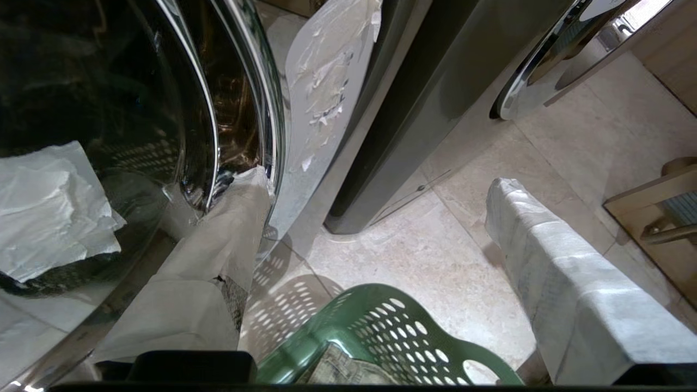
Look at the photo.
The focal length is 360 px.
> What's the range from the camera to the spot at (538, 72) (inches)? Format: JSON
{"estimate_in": 13.3}
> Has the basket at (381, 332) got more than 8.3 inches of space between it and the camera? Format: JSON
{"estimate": true}
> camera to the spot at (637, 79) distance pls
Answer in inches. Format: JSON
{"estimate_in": 44.5}
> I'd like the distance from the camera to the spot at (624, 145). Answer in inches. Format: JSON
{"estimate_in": 39.7}
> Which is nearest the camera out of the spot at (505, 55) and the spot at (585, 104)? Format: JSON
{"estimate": "spot at (505, 55)"}
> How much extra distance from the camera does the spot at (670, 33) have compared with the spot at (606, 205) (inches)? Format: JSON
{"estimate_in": 5.5}
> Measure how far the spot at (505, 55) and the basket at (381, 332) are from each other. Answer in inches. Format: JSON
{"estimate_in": 15.7}
